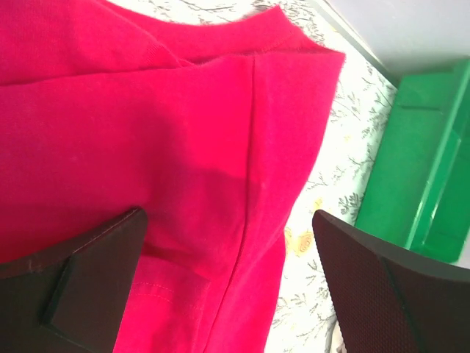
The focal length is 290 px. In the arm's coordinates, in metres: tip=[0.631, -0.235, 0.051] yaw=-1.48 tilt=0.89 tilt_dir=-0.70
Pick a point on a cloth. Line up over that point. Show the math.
Cloth: at (129, 109)
Spot straight below the gripper: (216, 209)
Offset right in the picture ~ -0.039 m
Offset up in the picture ~ 0.054 m
Picture right, in the arm's axes = (cos(yaw), sin(yaw)) = (cos(-1.48), sin(-1.48)) = (0.091, -0.996)
Picture up, in the arm's axes = (-sin(yaw), cos(yaw)) = (0.996, 0.091)
Move = offset right * picture right + offset up * picture up = -0.039 * (0.091, -0.996) + 0.054 * (0.996, 0.091) = (0.050, 0.044) m
New position = tip + move = (0.631, -0.235) + (0.050, 0.044) = (0.681, -0.191) m
Distance to move = sqrt(0.050**2 + 0.044**2) = 0.067 m
Lined up before the move (within 0.02 m)? 0.067 >= 0.02, so no
